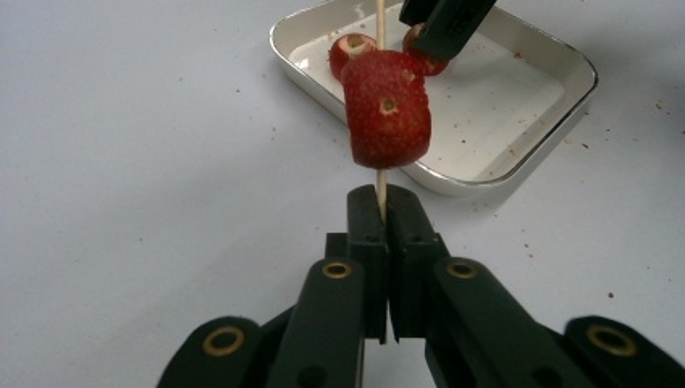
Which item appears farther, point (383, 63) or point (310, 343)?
point (383, 63)

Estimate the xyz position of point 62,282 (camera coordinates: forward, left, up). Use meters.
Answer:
(0.124, 0.101, -0.031)

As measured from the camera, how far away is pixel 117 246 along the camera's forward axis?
0.440 ft

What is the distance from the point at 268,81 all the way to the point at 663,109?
0.24 m

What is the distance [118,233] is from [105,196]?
2.0 centimetres

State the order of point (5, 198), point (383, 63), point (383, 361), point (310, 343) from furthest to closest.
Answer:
point (5, 198) > point (383, 361) > point (383, 63) > point (310, 343)

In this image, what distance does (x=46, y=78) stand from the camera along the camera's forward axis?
0.18 m

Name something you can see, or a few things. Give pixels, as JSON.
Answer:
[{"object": "skewer", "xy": [380, 188]}]

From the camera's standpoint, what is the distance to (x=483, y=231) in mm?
154

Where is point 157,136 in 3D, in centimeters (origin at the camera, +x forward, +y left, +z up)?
(16.6, 8.8, 2.7)

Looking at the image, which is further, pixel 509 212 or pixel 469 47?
pixel 469 47

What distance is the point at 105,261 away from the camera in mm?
130

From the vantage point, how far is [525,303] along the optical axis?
0.14 m

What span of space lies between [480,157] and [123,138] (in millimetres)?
173

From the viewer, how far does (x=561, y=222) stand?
0.531ft

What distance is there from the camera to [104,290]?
0.408 feet

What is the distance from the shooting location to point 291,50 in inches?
8.19

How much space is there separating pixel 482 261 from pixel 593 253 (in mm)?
53
